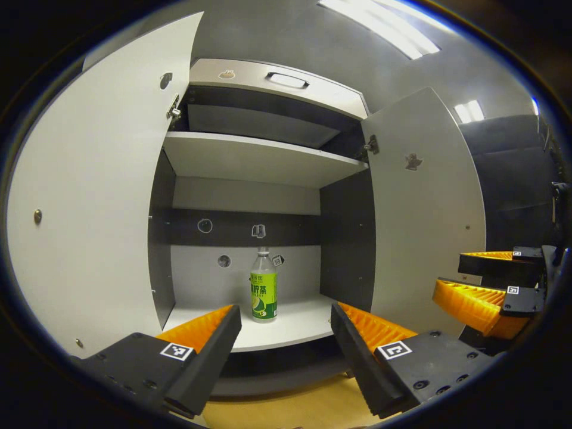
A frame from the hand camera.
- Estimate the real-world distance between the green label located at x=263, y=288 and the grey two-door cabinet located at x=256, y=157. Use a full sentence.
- The segment joining the green label located at x=263, y=288 and the grey two-door cabinet located at x=256, y=157 has a length of 35.2 centimetres.
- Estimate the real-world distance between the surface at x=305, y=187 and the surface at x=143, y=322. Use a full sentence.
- The segment joining the surface at x=305, y=187 and the surface at x=143, y=322 has a length of 64.4 centimetres.
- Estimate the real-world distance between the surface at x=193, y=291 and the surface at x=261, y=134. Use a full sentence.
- The segment joining the surface at x=193, y=291 and the surface at x=261, y=134 has a length of 61.4 centimetres.
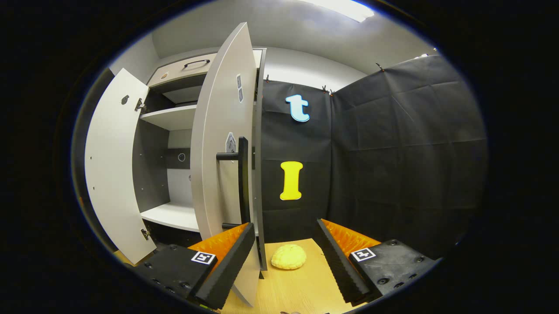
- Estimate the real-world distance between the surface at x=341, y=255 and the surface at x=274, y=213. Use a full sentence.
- The segment joining the surface at x=341, y=255 and the surface at x=274, y=213 has a length of 113.3 centimetres.
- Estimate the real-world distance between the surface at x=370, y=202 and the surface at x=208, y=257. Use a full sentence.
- The segment joining the surface at x=370, y=202 and the surface at x=208, y=257 has a length of 94.8 centimetres.
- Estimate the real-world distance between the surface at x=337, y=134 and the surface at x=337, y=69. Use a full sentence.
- The segment joining the surface at x=337, y=134 and the surface at x=337, y=69 has a length of 122.4 centimetres.
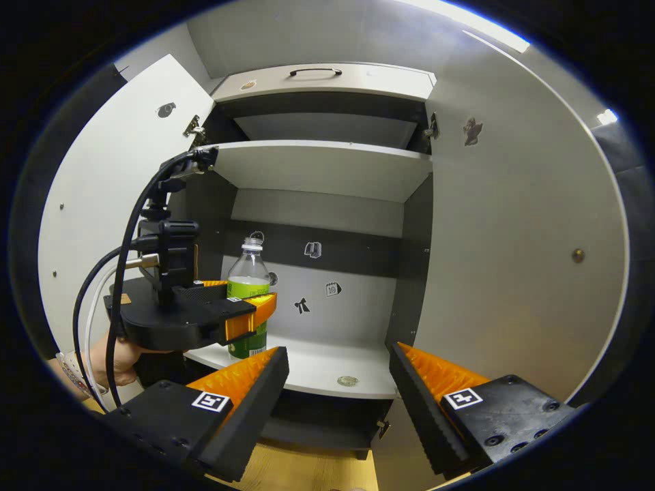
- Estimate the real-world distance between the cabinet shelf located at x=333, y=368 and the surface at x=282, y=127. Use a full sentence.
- The segment joining the cabinet shelf located at x=333, y=368 and the surface at x=282, y=127 has a length of 65.7 centimetres.
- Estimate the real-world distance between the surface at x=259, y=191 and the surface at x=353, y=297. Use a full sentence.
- The segment joining the surface at x=259, y=191 and the surface at x=353, y=297 has a length of 40.6 centimetres.
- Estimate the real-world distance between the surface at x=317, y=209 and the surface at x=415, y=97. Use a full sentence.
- The segment joining the surface at x=317, y=209 and the surface at x=415, y=97 has a length of 38.3 centimetres.
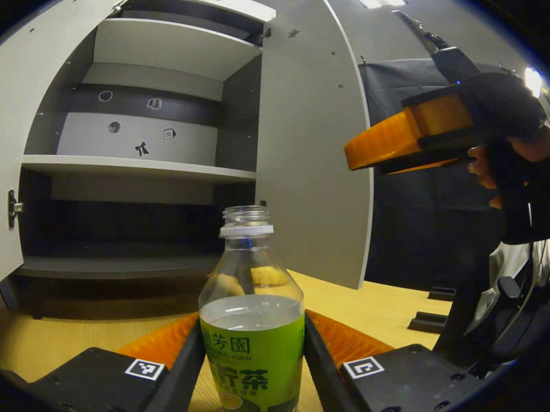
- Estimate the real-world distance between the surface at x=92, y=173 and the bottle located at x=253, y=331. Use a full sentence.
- The segment joining the surface at x=92, y=173 and the bottle located at x=253, y=331 has a length of 48.4 centimetres.
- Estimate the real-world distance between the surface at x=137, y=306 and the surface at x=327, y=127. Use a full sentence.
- The segment joining the surface at x=137, y=306 and the surface at x=327, y=127 has a length of 54.0 centimetres.
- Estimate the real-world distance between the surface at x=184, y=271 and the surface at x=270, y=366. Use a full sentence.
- The segment joining the surface at x=184, y=271 and the surface at x=270, y=366 has a length of 30.5 centimetres.
